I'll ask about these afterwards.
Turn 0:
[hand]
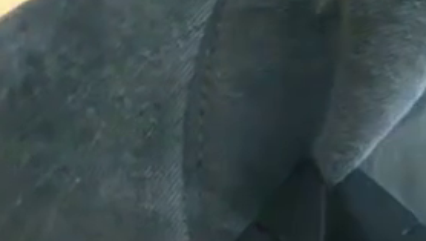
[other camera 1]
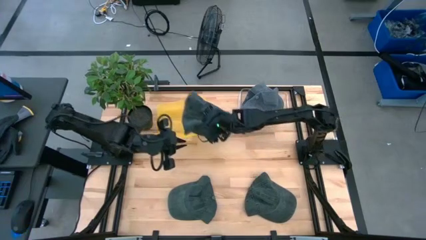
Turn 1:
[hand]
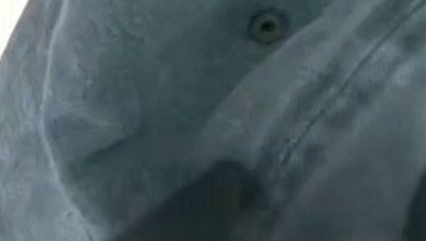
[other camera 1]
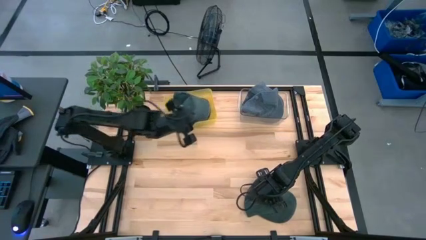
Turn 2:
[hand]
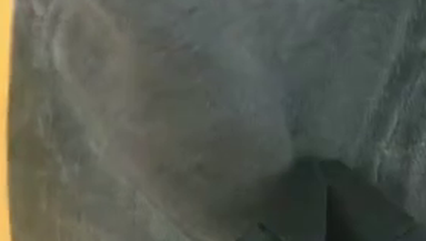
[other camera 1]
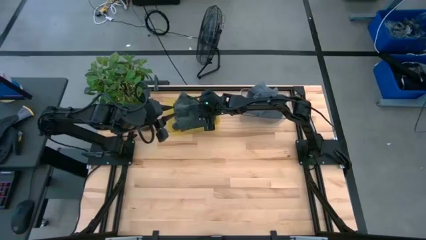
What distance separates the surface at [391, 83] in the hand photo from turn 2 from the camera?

3.8 inches

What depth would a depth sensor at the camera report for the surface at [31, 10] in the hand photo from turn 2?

4.5 inches

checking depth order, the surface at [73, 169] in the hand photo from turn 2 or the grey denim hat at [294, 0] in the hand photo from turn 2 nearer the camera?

The grey denim hat at [294, 0] in the hand photo from turn 2

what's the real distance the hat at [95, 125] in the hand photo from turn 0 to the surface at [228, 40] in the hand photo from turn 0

1.4 inches

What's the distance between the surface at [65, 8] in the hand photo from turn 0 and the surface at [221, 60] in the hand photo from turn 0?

1.4 inches

